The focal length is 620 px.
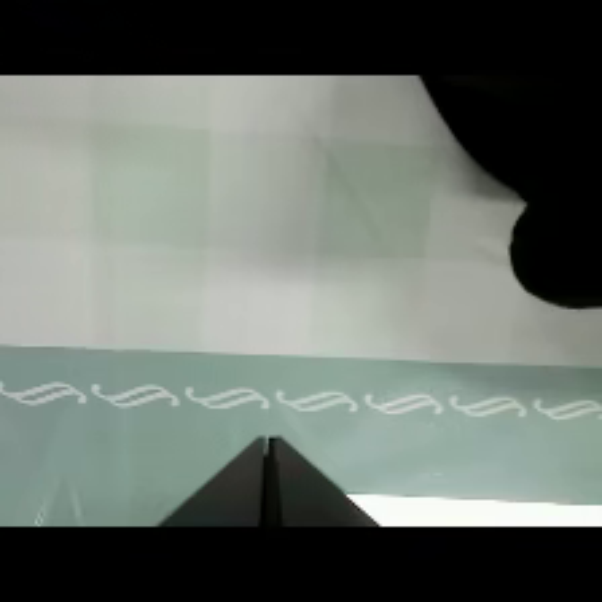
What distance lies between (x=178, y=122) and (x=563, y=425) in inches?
8.29

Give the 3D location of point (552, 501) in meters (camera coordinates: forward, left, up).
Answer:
(0.293, -0.138, -0.079)

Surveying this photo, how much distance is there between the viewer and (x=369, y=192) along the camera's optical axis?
231mm

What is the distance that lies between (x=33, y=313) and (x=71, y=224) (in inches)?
1.51

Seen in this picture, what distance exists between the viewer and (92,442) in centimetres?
25.8

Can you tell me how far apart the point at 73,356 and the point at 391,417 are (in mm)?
136

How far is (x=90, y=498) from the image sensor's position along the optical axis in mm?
268

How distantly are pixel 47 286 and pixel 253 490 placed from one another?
0.13m

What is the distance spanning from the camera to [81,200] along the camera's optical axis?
0.728 ft

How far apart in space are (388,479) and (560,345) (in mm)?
94

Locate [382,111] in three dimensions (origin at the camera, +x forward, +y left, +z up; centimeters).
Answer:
(22.0, -4.3, 8.0)

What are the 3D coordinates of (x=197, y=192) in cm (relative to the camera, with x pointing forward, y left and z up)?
(22.5, 2.3, 5.2)

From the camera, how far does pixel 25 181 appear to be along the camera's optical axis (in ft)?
0.71

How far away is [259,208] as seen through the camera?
0.752 ft

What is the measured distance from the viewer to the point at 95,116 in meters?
0.21

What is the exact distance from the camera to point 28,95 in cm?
20.7

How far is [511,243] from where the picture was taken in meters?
0.24

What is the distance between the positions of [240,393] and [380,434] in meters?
0.07
